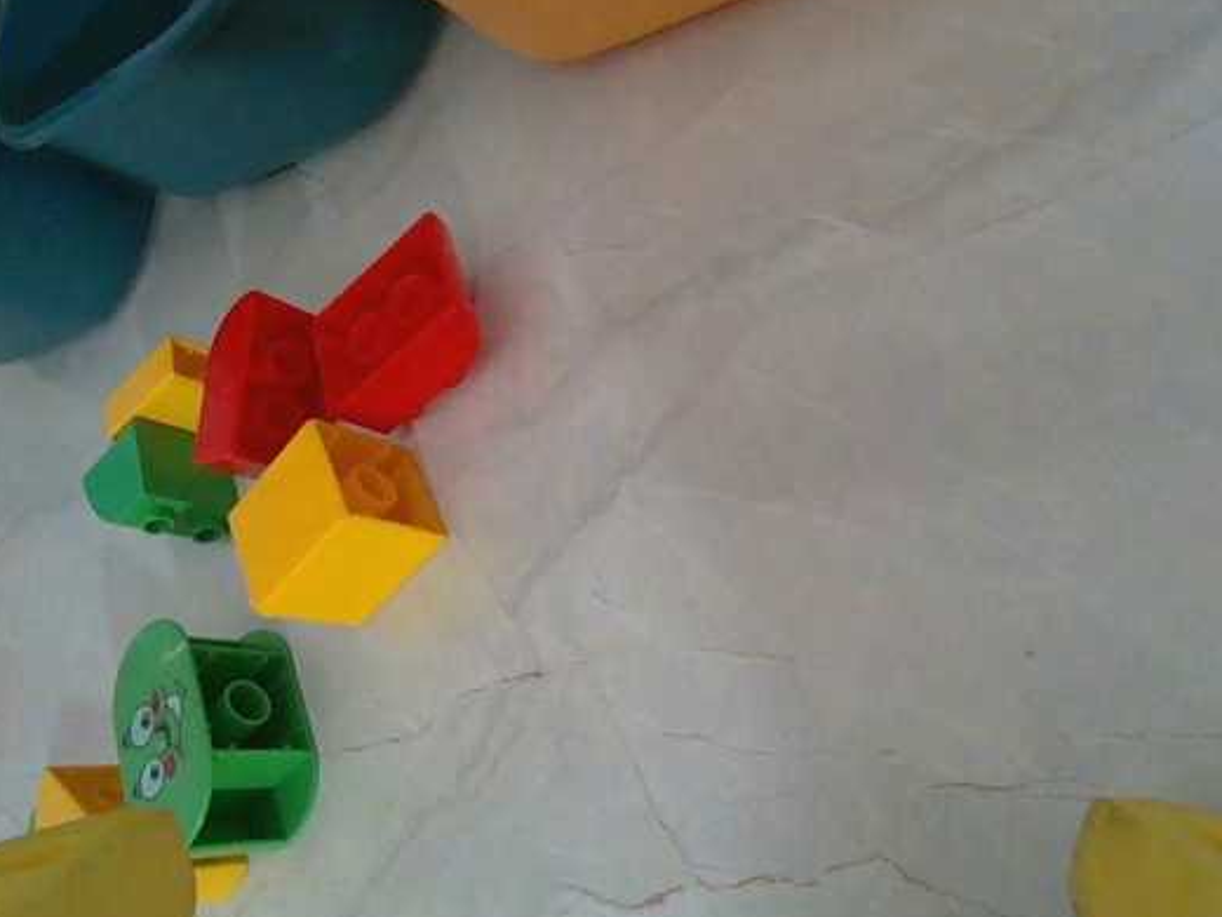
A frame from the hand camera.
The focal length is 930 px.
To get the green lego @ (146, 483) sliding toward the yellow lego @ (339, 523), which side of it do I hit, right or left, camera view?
left

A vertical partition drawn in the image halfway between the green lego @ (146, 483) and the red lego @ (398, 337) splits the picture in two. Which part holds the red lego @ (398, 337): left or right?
right

